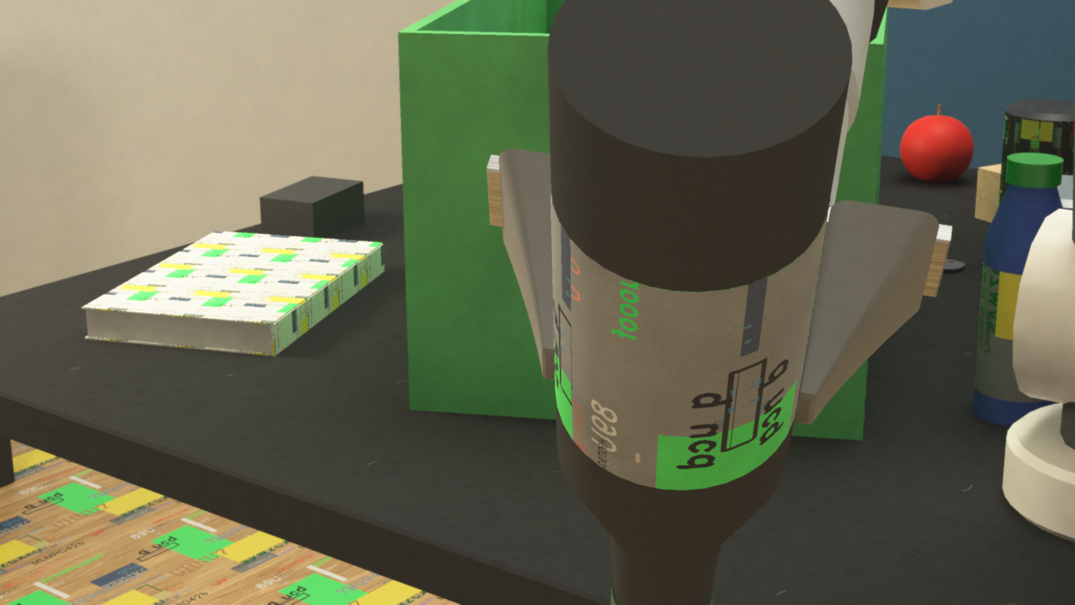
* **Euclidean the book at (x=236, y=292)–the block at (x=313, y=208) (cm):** 19.8
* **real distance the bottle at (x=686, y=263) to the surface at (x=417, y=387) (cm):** 67.0
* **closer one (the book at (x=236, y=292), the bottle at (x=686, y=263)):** bottle
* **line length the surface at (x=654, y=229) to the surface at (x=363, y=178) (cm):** 386.6
